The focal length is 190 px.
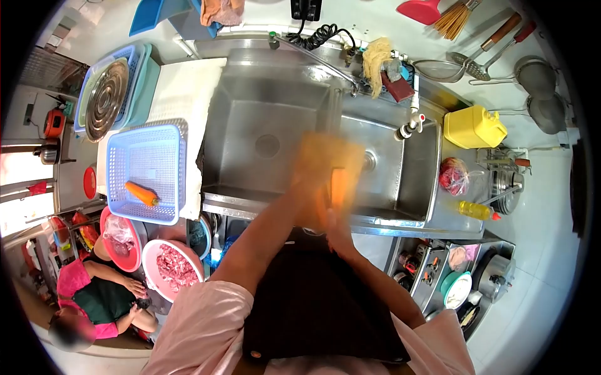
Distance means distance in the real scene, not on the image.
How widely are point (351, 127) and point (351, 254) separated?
712 mm

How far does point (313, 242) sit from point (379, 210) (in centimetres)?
56.4

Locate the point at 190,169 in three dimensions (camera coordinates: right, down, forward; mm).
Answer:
(-369, -71, 621)

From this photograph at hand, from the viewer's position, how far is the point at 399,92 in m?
0.44

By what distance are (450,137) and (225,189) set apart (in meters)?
1.06

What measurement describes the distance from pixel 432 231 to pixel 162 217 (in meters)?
1.09

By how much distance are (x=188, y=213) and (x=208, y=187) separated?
0.26 metres

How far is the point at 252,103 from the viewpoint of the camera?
2.851ft

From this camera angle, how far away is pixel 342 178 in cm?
62.0

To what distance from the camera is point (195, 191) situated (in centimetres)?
62.6

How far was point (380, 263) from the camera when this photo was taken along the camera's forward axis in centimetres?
152.5

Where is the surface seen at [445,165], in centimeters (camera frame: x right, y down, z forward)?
(64.0, -10.1, 61.5)

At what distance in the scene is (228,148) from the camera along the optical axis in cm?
90.2

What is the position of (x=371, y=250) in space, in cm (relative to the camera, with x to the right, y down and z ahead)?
(65.3, 50.6, 144.1)

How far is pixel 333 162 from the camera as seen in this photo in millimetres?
622

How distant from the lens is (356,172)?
2.074ft

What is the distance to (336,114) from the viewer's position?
639mm
